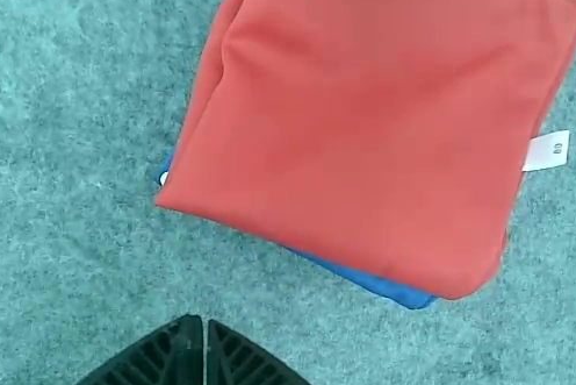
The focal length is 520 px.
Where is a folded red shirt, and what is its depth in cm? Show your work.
Pixel: (381, 120)
Edges: (211, 29), (531, 139)
Span in the image = √((531 − 211)² + (139 − 29)²) = 338 px
True span ≈ 14.0 cm
Depth = focal length × true span / span in the image = 520 × 14.0 / 338 = 21.5 cm
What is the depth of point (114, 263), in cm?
25.8
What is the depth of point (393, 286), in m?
0.248
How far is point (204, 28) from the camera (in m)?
0.250
